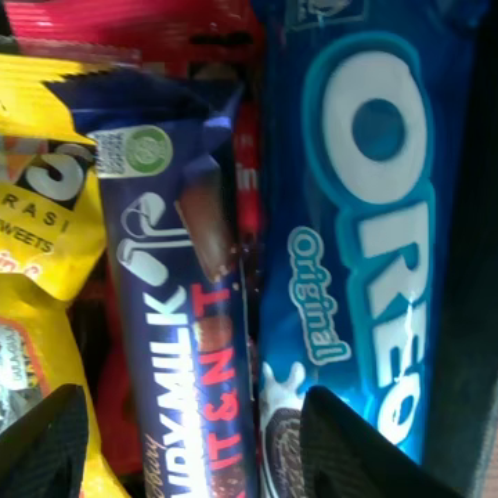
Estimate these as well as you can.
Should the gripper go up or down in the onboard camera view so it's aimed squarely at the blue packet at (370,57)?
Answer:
up
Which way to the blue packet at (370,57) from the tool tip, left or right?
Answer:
right
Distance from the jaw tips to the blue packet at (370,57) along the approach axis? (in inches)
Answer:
0.9
